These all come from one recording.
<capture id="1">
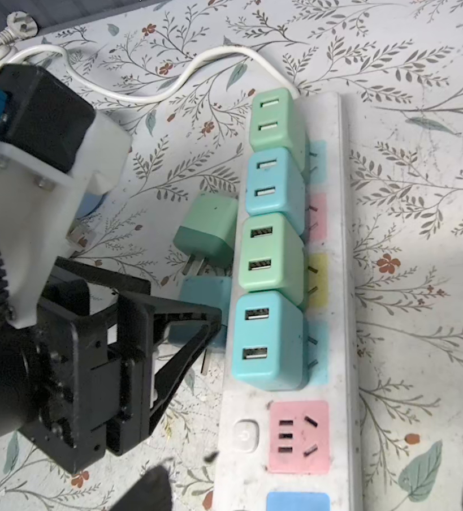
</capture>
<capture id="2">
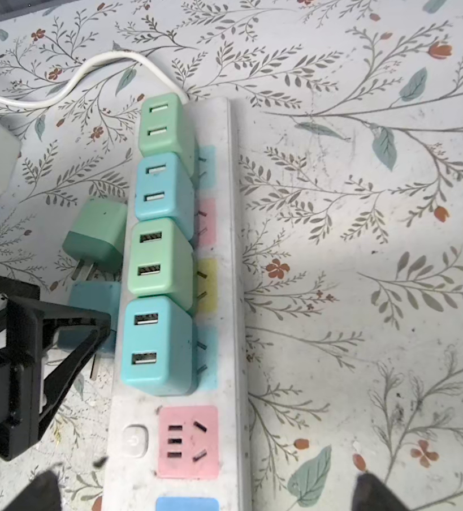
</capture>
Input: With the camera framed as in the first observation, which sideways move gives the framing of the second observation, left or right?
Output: right
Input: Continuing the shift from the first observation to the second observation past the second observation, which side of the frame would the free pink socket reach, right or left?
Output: left
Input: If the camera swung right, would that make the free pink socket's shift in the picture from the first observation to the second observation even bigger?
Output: yes
